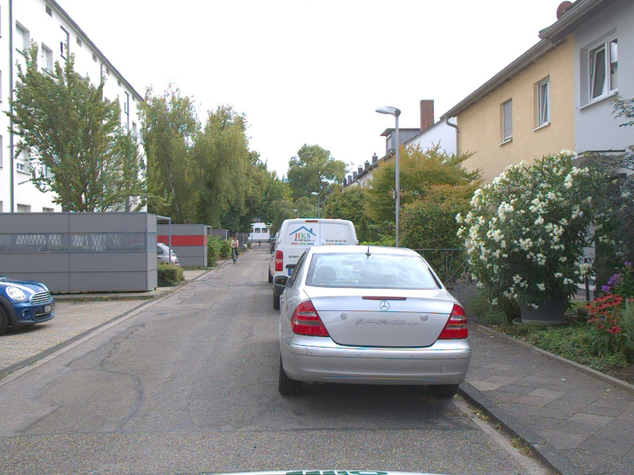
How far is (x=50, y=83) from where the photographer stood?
22761 mm

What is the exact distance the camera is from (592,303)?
7.34 meters

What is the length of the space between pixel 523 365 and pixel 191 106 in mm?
44656

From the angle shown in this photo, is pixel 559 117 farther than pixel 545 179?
Yes

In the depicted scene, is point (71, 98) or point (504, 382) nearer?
point (504, 382)

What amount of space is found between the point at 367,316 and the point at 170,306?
10.4 meters

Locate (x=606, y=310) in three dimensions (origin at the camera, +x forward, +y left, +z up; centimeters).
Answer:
(734, -329, -80)

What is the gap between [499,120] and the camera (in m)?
20.1

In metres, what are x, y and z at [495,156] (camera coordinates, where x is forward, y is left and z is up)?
(20.54, -5.68, 2.47)

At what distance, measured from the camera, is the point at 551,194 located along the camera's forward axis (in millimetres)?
9104

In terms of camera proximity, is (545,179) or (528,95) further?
(528,95)

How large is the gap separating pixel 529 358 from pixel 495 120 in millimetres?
14031

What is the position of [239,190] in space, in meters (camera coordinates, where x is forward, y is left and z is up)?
(52.42, 6.38, 3.65)

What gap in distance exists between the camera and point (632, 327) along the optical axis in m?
6.54

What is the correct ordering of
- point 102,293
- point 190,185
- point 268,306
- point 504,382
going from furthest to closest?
1. point 190,185
2. point 102,293
3. point 268,306
4. point 504,382

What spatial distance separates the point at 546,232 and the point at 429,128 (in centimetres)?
2650

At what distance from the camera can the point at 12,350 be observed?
9.46 metres

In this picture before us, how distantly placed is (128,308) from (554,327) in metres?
10.0

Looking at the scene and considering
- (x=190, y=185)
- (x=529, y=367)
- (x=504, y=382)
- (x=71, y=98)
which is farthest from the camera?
(x=190, y=185)

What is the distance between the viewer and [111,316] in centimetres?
1364

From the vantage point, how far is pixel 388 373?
17.7ft

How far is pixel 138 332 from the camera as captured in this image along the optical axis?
1077 centimetres

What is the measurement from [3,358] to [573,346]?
7.38 meters
